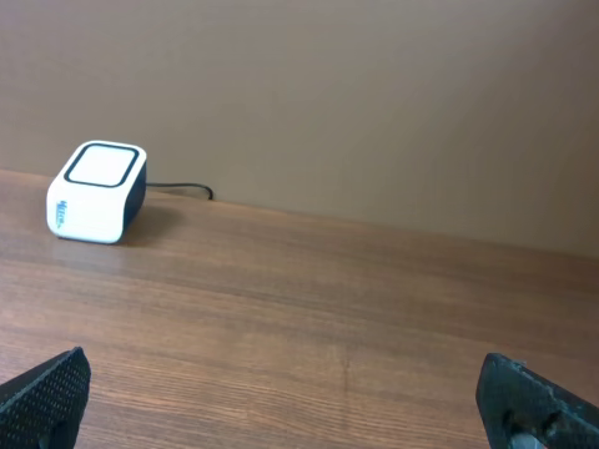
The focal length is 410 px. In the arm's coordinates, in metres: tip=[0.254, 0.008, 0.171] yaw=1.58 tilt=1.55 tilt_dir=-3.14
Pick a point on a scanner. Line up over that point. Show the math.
Scanner: at (97, 191)
Spot straight below the gripper: below the image
Gap right in the image ≈ -0.198 m
Gap up in the image ≈ 0.361 m
Image right, in the arm's axes = (cos(yaw), sin(yaw)) = (cos(1.58), sin(1.58)) = (-0.009, 1.000)
Image up, in the arm's axes = (-sin(yaw), cos(yaw)) = (-1.000, -0.009)
Move = gap right × image right + gap up × image up = -0.198 × (-0.009, 1.000) + 0.361 × (-1.000, -0.009) = (-0.359, -0.201) m
Goal = tip + move = (0.254, 0.008) + (-0.359, -0.201) = (-0.105, -0.193) m
Distance to move = √((-0.359)² + (-0.201)²) = 0.411 m
Lined up already (within 0.02 m)? 0.411 ≥ 0.02, so no
